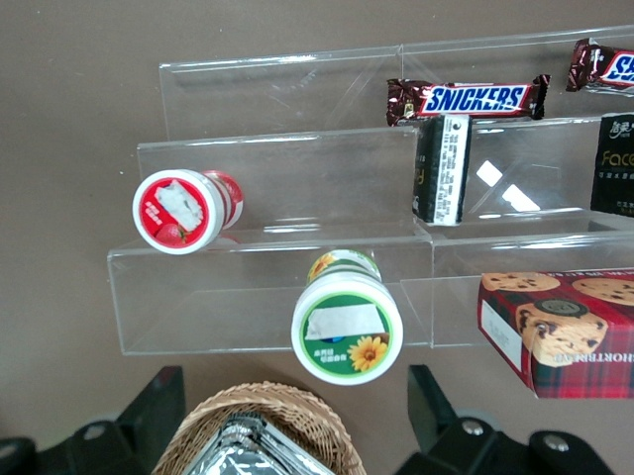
Which edge of the image, left or right, should be trimmed inward to remove the green gum while keeping the red-lidded bottle at x=180, y=211? -> right
Viewed from the camera, which direction does the red-lidded bottle at x=180, y=211 move if it trades places with the green gum: right or left? -> right
A caption banner slides in from one edge of the photo. From which edge, bottom or top, must it come to cover the green gum before the red-lidded bottle at x=180, y=211? -> bottom
Taking image rows numbered from the top, is the row of the red-lidded bottle at x=180, y=211 minus the row of the green gum negative or positive? -> negative
